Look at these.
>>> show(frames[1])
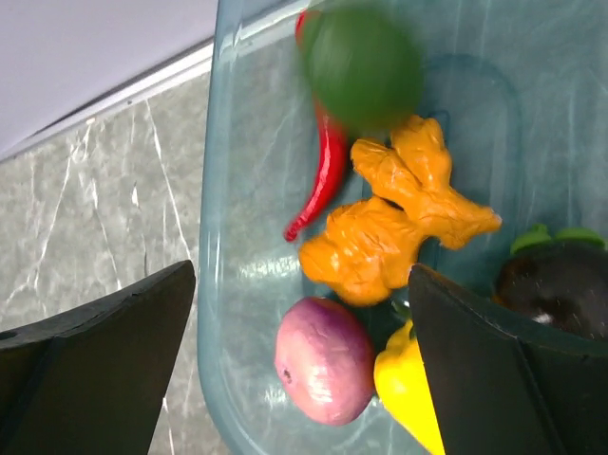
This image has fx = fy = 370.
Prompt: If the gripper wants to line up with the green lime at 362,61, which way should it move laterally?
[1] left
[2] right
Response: 2

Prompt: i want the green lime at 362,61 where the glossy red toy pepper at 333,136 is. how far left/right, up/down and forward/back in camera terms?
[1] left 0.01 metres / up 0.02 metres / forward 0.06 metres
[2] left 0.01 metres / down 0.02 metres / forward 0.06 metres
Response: 2

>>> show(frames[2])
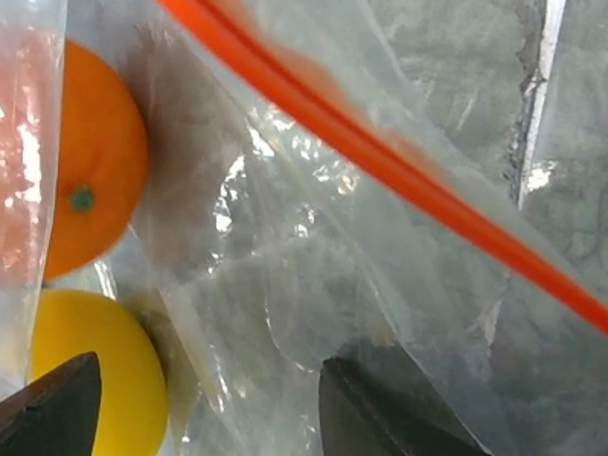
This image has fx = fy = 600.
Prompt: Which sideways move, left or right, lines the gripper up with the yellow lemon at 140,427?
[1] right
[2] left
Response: 2

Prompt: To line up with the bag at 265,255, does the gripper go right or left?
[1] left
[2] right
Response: 2

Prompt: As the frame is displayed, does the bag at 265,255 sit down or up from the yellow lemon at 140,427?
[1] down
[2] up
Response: 2

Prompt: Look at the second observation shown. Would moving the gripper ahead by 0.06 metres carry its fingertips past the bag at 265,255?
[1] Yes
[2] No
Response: 1

